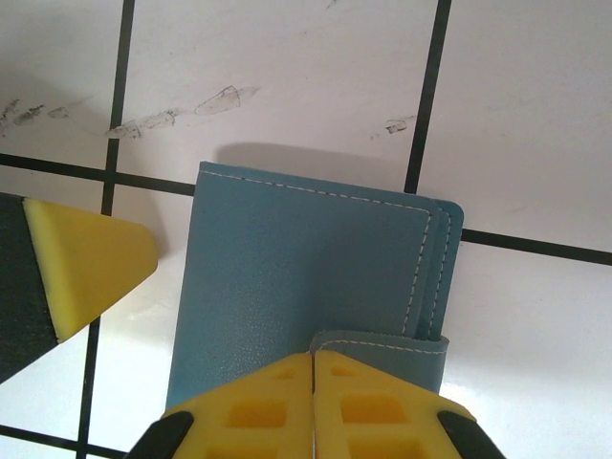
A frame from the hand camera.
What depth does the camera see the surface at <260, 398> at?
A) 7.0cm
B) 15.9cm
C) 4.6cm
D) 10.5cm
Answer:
A) 7.0cm
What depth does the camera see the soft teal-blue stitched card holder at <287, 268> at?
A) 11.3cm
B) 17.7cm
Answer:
A) 11.3cm
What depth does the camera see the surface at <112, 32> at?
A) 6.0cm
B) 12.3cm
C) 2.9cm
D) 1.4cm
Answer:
B) 12.3cm
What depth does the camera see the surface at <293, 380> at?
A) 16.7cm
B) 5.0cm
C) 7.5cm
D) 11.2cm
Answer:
C) 7.5cm
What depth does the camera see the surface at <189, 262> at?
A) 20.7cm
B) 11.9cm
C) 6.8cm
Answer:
B) 11.9cm
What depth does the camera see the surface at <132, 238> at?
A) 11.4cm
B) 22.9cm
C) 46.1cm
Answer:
A) 11.4cm
